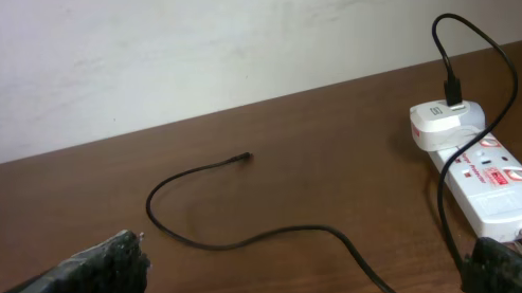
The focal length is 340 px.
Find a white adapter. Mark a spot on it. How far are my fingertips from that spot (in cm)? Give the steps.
Where the fingertips would meet: at (307, 252), depth ≈ 9.5 cm
White adapter: at (446, 126), depth ≈ 34.1 cm
Forward = object depth - fingertip depth = 34.1 - 9.5 = 24.6 cm
Right of the fingertips ≈ 13.7 cm
Down from the fingertips ≈ -3.4 cm
Distance = sqrt(forward^2 + right^2 + down^2) = sqrt(24.6^2 + 13.7^2 + (-3.4)^2) = 28.4 cm
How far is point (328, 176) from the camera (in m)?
0.40
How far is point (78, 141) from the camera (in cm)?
65.7
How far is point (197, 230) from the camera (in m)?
0.37
